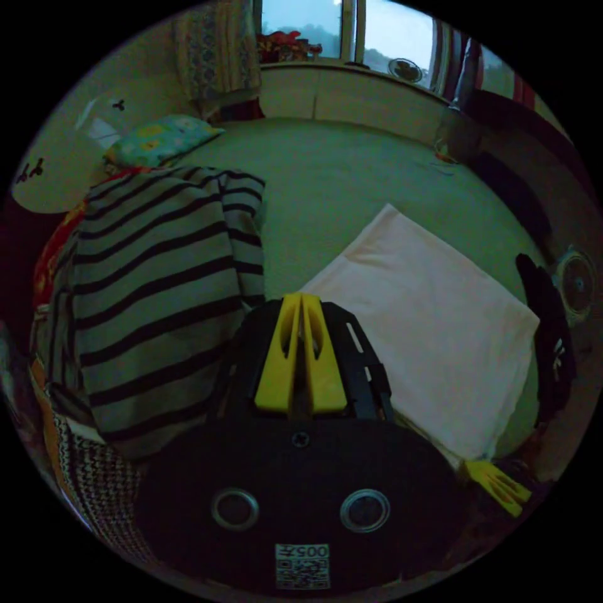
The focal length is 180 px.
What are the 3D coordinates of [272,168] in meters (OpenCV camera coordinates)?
(-0.096, -0.411, 0.421)

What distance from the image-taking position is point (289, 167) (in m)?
0.425

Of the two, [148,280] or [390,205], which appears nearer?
[148,280]

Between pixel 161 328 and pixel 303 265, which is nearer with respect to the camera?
pixel 161 328

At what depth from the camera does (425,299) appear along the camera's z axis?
10.30 inches

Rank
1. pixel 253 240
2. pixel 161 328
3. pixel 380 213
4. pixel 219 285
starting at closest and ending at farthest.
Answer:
pixel 161 328 < pixel 219 285 < pixel 253 240 < pixel 380 213

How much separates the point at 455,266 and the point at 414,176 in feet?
1.490

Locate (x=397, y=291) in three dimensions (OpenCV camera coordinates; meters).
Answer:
(0.152, -0.026, 0.265)

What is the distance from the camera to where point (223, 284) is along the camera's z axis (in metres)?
0.179

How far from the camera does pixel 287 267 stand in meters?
0.277

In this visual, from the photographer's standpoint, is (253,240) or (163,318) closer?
(163,318)

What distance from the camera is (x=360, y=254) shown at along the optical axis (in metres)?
0.288

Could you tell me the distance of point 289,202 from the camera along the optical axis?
1.136 feet

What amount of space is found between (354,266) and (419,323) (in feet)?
0.465

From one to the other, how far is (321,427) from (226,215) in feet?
0.819

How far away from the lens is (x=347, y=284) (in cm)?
25.7

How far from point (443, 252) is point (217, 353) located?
0.451 m

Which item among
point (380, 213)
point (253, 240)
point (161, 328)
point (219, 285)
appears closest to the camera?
point (161, 328)

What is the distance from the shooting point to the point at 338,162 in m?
0.460

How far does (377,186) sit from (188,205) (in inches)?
18.31

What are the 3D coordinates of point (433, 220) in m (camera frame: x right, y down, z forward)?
(0.338, -0.229, 0.354)

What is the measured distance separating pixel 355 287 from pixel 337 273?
0.035m

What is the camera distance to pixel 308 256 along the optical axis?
287 mm
